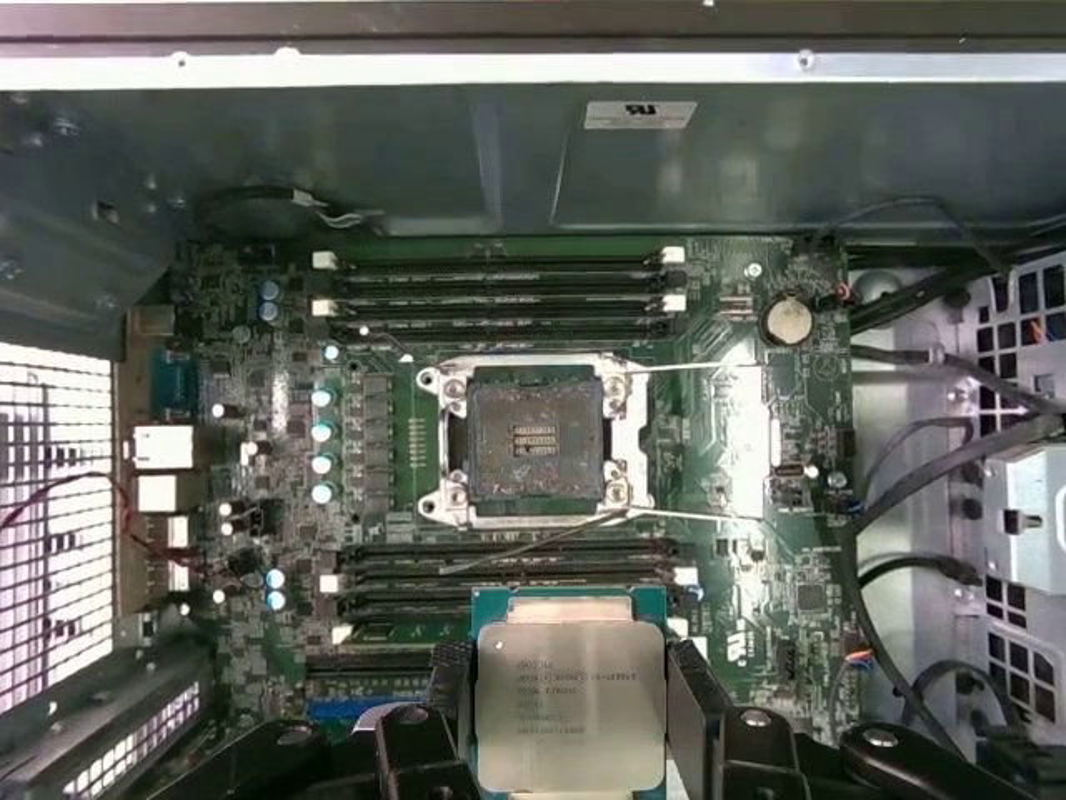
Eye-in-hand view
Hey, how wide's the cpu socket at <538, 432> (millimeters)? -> It's about 86 millimetres across.
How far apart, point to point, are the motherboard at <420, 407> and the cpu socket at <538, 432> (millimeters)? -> About 53 millimetres, straight-line.
